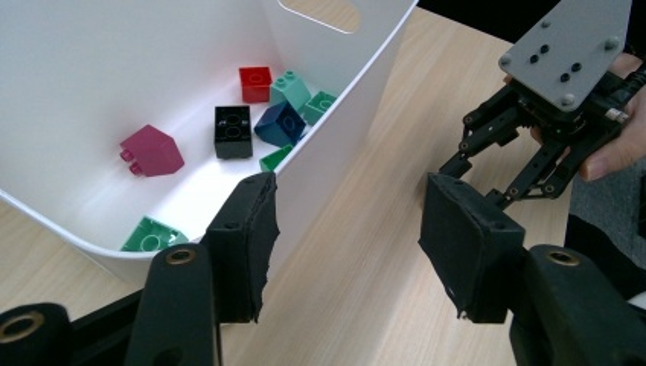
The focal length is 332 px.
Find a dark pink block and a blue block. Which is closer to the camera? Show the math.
Dark pink block: at (154, 150), depth ≈ 26.2 cm
Blue block: at (277, 124), depth ≈ 29.8 cm
Depths: 26.2 < 29.8
Answer: dark pink block
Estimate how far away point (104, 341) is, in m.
0.061
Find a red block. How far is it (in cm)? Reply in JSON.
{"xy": [253, 84], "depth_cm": 33.3}
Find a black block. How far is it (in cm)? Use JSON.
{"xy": [232, 133], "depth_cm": 29.3}
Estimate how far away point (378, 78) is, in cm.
21.4
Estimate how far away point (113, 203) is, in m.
0.262
